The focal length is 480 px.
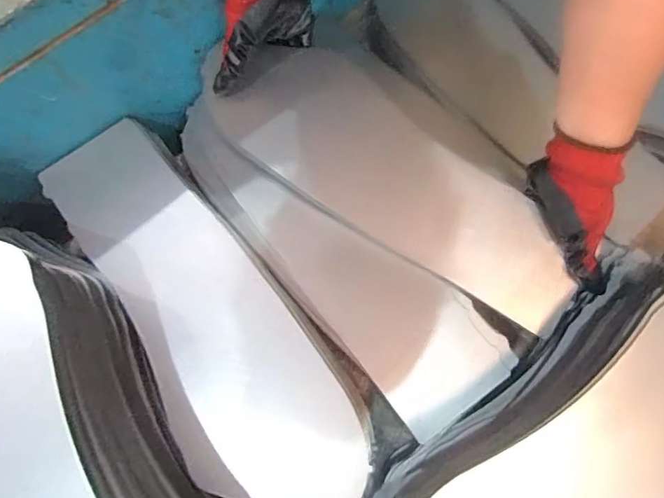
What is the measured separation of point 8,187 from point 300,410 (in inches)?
14.29

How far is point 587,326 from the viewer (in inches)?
17.89

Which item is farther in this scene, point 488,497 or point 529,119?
point 529,119

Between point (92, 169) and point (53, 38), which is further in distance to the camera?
point (92, 169)

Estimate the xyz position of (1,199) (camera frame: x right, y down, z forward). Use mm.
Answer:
(-329, -51, 486)

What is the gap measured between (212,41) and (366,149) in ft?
0.674

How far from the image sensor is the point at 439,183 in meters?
0.494

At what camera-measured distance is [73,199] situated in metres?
0.493

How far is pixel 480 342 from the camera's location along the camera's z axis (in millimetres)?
468

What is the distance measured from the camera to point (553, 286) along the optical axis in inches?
18.10

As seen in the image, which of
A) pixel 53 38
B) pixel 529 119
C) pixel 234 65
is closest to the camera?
pixel 53 38

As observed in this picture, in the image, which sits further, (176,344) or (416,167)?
(416,167)

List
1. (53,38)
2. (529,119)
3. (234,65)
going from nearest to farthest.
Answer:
(53,38), (234,65), (529,119)

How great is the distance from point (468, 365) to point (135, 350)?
31.4 cm

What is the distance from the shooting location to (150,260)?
47.8 cm

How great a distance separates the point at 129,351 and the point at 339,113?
0.316 meters

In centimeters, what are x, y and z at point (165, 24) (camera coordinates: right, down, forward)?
(-16.2, -22.0, 45.6)

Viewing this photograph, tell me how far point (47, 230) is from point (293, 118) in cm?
29.4

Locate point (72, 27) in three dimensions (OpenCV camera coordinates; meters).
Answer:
(-0.218, -0.187, 0.396)

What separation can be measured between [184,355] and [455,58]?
0.477 metres

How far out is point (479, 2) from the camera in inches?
23.68

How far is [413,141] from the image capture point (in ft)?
1.659

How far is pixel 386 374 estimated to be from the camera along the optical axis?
0.466 metres
